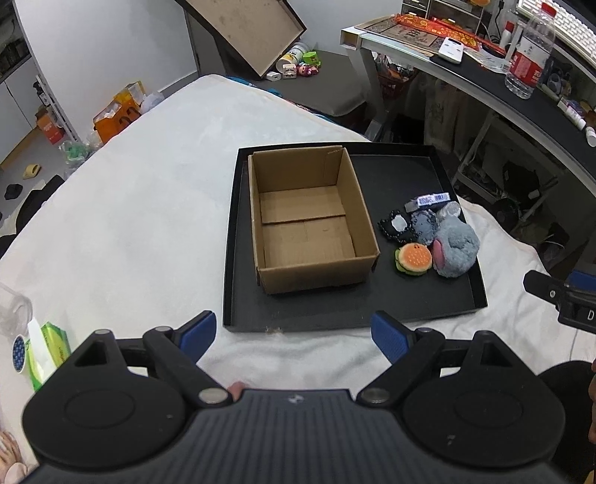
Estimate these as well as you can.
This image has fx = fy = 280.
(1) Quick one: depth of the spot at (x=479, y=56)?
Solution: ~0.39 meters
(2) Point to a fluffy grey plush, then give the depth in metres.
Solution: (x=456, y=248), 0.37 meters
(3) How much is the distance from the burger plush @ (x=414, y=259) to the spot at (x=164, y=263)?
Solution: ~0.40 meters
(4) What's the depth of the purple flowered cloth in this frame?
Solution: There isn't a purple flowered cloth in this view.
